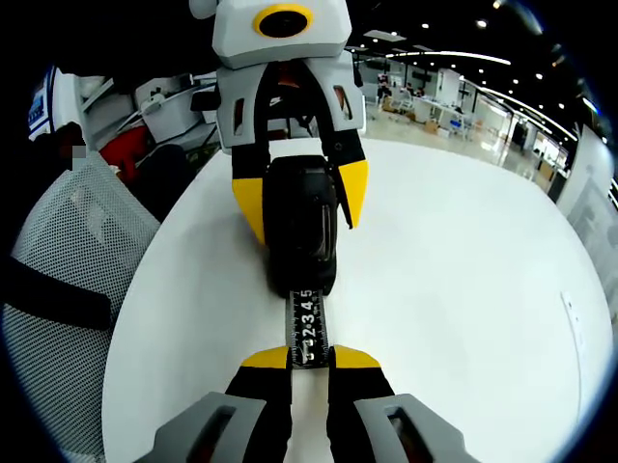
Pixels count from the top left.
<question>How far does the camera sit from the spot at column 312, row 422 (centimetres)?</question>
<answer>9.3</answer>
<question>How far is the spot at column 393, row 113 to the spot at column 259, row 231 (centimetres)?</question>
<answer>448.6</answer>
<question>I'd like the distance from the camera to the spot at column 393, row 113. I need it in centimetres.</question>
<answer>327.3</answer>
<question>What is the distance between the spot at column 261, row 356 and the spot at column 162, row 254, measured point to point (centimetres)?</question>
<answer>18.3</answer>
